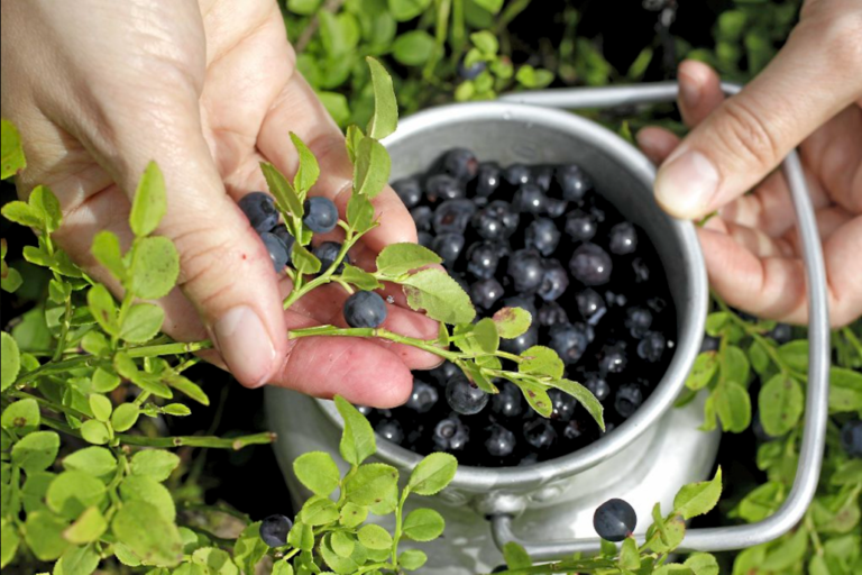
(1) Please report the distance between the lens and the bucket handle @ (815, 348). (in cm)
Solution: 38.8 cm
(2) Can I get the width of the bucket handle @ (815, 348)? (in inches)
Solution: 5.1 in
